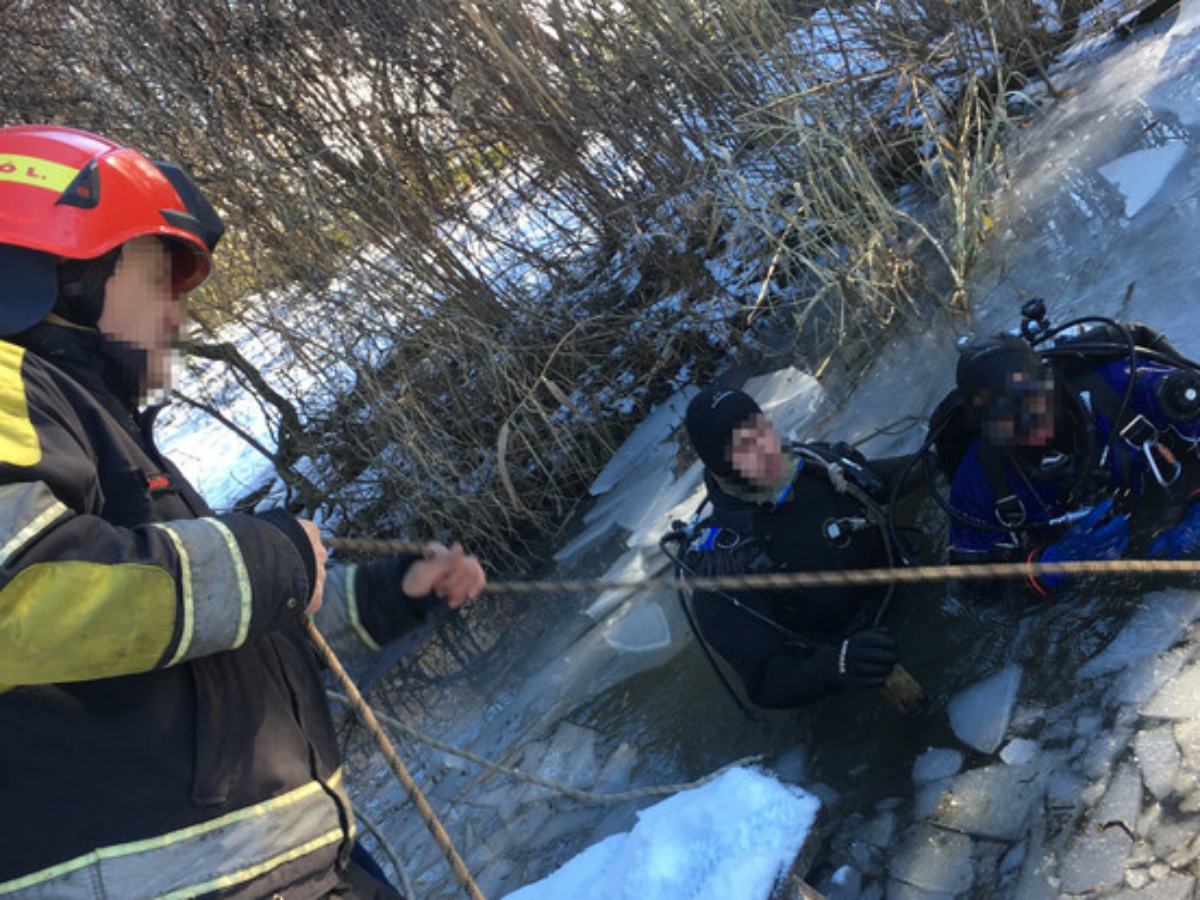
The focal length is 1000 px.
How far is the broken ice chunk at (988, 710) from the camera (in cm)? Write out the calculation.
Edges: (987, 676), (987, 754)
True size ≈ 24.0 cm
Size in the image = 754 - 676 = 78 px
Depth = focal length * true size / size in the image = 1000 * 24.0 / 78 = 307.7 cm
